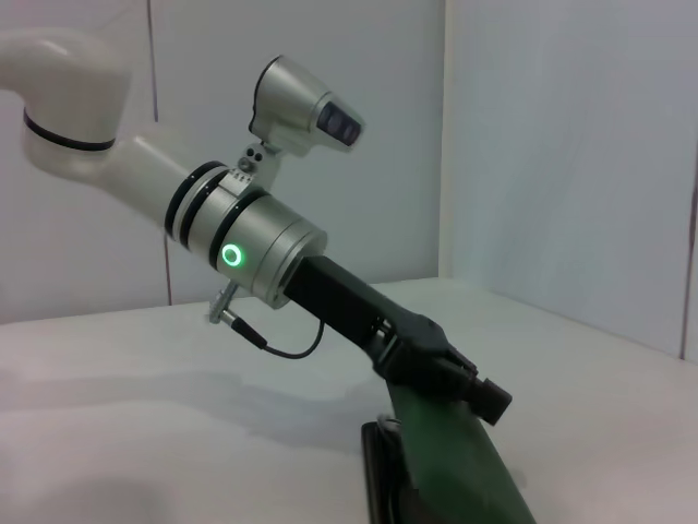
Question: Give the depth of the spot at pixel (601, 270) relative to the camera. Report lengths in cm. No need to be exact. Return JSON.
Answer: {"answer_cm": 73}

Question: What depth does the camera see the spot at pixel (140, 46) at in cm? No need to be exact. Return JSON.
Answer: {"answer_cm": 78}

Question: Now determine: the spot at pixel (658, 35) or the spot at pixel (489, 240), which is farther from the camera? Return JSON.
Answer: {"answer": "spot at pixel (489, 240)"}

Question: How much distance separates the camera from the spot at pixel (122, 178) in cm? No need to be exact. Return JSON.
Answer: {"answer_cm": 42}

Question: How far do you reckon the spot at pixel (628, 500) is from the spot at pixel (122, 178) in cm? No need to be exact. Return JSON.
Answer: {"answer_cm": 37}

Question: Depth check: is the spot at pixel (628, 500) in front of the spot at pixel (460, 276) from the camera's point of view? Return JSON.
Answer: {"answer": true}

